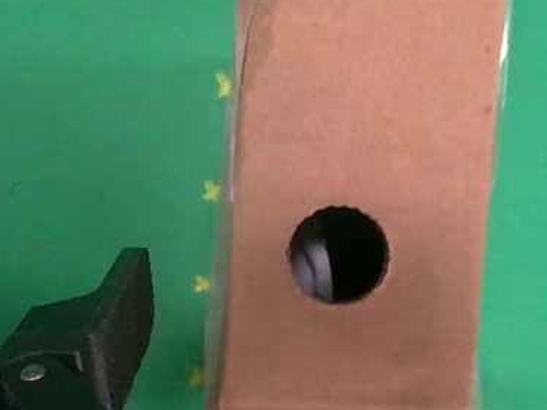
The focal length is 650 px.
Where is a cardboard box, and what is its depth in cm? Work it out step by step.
Location: (286, 404)
Edges: (230, 193), (486, 215)
Size in the image = sqrt((486 - 230)**2 + (215 - 193)**2) = 257 px
Actual size ~ 5.2 cm
Distance from the camera = focal length * actual size / size in the image = 650 * 5.2 / 257 = 13.2 cm
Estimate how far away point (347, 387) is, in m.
0.131
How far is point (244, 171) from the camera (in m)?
0.129
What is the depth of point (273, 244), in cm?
12.9
